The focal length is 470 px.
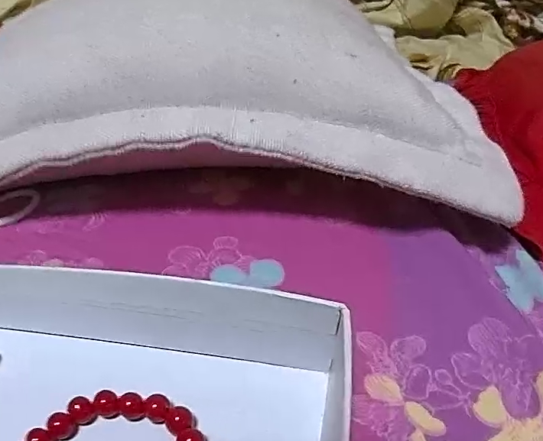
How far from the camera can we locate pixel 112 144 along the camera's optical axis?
0.713 ft

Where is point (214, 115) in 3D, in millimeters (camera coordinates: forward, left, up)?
(219, 24, 51)

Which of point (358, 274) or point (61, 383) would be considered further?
point (358, 274)

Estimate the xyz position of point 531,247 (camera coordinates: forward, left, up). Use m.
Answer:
(0.229, -0.140, -0.003)

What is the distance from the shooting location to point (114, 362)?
16.7 centimetres

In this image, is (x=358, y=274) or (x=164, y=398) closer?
(x=164, y=398)

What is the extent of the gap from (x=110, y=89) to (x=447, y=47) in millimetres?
635

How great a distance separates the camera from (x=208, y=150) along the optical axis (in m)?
0.224

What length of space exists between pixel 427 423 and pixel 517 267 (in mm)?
106

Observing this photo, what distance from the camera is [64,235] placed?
0.242 metres

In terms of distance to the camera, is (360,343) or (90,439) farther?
(360,343)

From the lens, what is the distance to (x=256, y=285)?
0.205m

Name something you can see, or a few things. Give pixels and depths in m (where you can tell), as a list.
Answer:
- shallow white box [73,293]: 0.167 m
- red bead bracelet [123,403]

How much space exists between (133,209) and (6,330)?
0.102 m

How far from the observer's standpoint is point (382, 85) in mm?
226

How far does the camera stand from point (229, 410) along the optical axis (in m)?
0.151

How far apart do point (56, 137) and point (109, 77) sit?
4.1cm

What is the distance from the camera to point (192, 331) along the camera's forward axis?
6.51 inches
